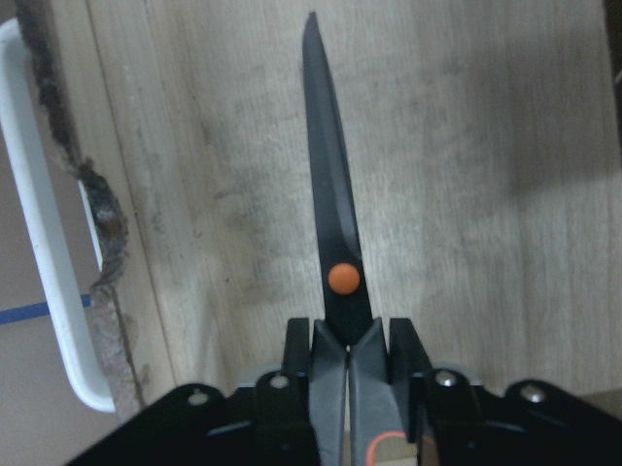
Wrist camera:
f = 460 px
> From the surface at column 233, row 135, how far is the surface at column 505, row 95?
around 12.6 centimetres
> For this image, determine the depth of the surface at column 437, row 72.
around 20.6 centimetres
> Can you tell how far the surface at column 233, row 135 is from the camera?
around 21.4 centimetres
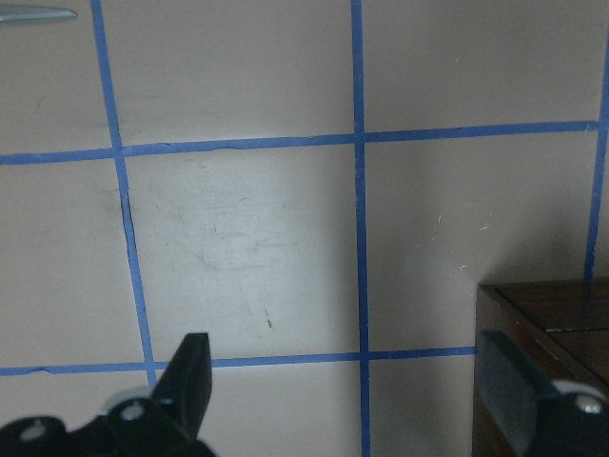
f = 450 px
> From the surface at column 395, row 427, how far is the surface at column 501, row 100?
around 37.4 centimetres
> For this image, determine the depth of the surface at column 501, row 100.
around 42.7 centimetres
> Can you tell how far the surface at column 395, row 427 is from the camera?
around 51.4 centimetres
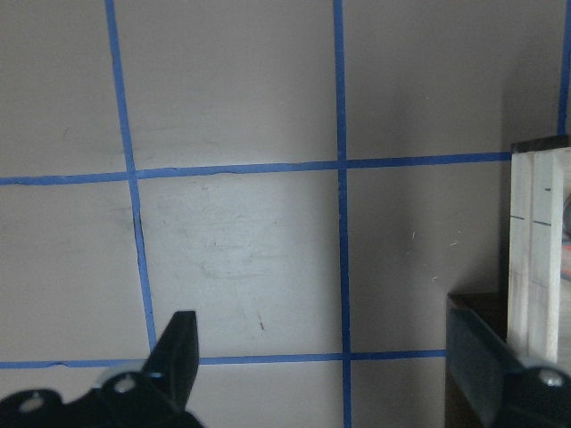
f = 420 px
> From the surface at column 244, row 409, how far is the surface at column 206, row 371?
around 7.1 centimetres
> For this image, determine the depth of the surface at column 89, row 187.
around 46.3 centimetres
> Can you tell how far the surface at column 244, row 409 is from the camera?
around 52.7 centimetres
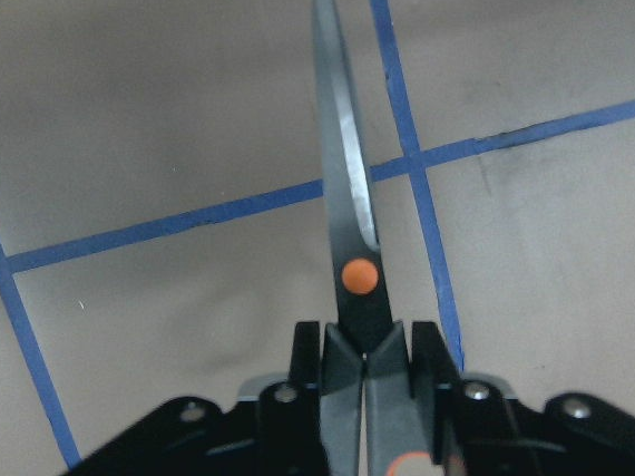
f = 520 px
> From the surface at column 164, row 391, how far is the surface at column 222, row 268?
around 8.1 centimetres
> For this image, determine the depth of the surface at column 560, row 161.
around 30.1 centimetres
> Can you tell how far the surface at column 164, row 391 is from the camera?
around 30.8 centimetres
